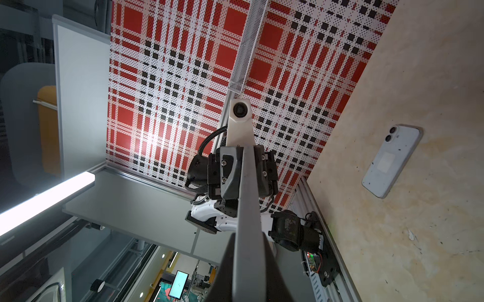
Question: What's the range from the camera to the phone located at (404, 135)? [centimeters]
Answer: 34.5 cm

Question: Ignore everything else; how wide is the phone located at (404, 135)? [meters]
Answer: 0.060 m

